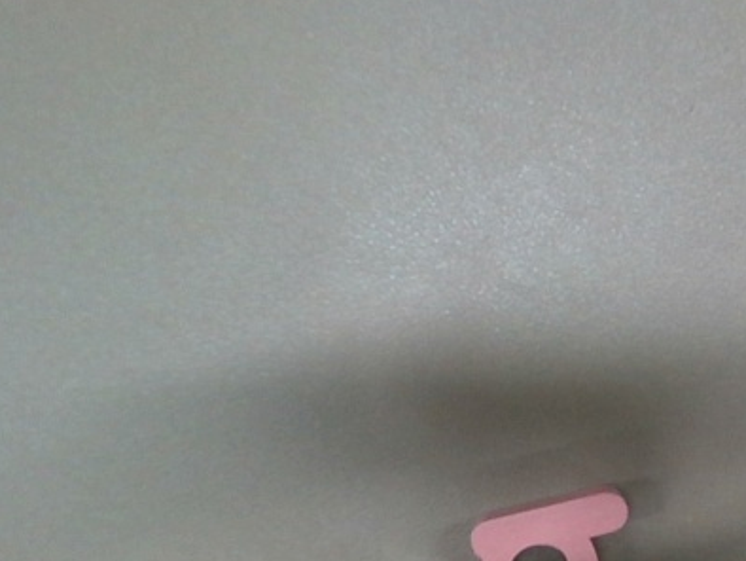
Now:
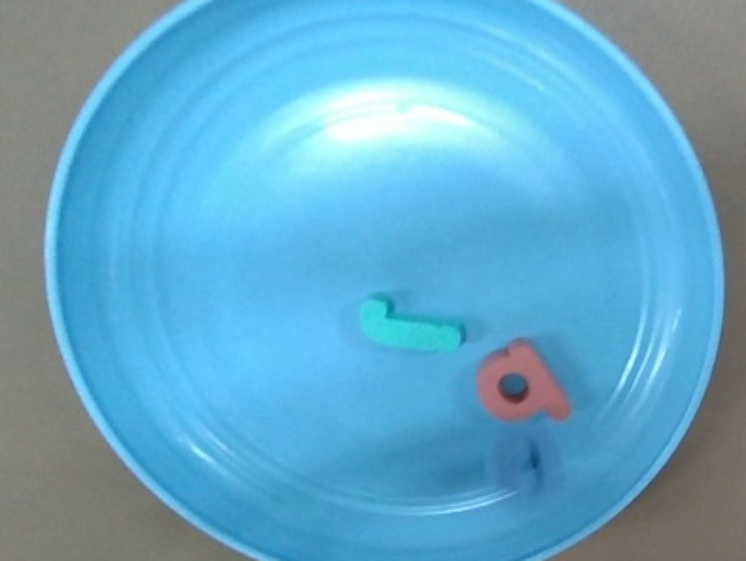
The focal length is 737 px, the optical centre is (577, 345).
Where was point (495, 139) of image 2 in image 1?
out of view
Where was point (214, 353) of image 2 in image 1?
out of view
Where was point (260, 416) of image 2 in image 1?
out of view
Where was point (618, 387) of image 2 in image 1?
out of view
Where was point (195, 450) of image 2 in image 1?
out of view
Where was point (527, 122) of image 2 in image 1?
out of view
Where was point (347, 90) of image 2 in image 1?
out of view
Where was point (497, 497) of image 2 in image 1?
out of view
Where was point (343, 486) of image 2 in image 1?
out of view
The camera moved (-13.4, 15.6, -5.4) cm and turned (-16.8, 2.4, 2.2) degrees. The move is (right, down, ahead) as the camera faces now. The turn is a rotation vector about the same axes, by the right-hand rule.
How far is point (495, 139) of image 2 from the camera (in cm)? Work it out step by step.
In image 1: out of view, so can't triangulate
Depth by eye ≈ 22.8 cm
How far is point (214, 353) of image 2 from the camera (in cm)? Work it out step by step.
In image 1: out of view, so can't triangulate
Depth by eye ≈ 23.8 cm
